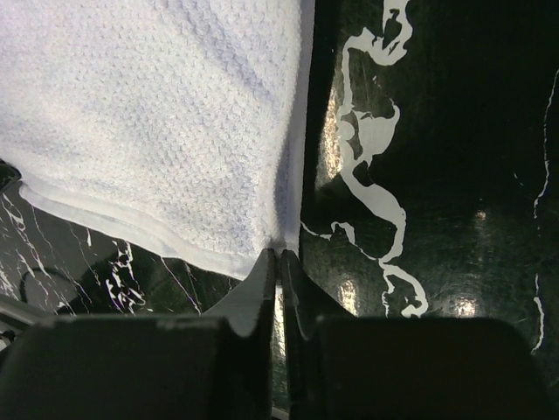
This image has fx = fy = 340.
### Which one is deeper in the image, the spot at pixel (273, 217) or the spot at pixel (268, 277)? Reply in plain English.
Looking at the spot at pixel (268, 277) and the spot at pixel (273, 217), the one further back is the spot at pixel (273, 217).

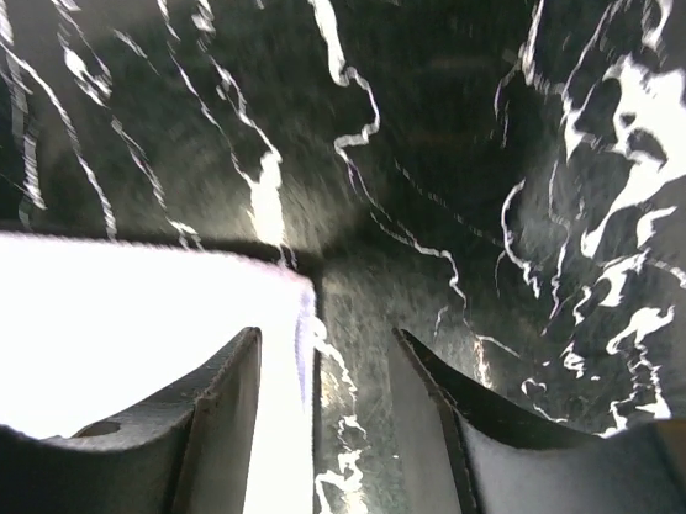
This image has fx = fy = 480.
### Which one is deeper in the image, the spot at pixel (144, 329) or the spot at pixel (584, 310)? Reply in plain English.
Looking at the spot at pixel (584, 310) and the spot at pixel (144, 329), the one further back is the spot at pixel (144, 329).

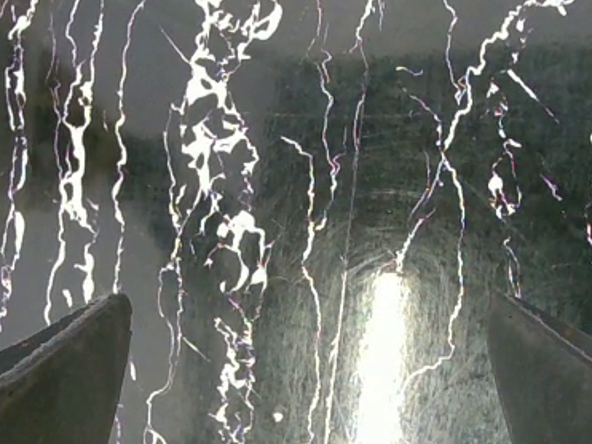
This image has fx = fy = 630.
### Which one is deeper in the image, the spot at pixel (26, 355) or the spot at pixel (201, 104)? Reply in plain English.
Looking at the spot at pixel (201, 104) and the spot at pixel (26, 355), the one further back is the spot at pixel (201, 104).

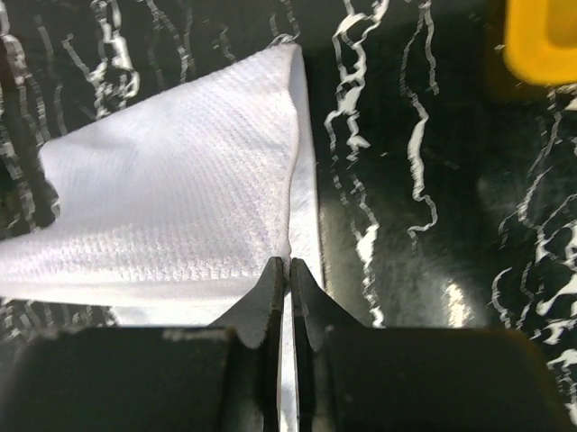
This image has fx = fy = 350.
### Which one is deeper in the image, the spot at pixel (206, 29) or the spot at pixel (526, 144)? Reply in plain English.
Looking at the spot at pixel (526, 144) and the spot at pixel (206, 29), the one further back is the spot at pixel (206, 29).

